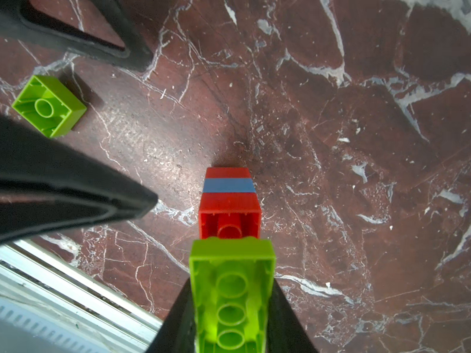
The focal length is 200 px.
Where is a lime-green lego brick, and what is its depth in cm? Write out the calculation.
Location: (231, 265)
Edge pixels: (192, 295), (270, 295)
Apparent span = 270 - 192 = 78 px
Physical span ≈ 3.1 cm
Distance from the camera = focal length * physical span / apparent span = 200 * 3.1 / 78 = 7.9 cm
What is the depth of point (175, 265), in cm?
24.0
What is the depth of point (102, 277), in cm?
24.2
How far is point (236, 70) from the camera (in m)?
0.168
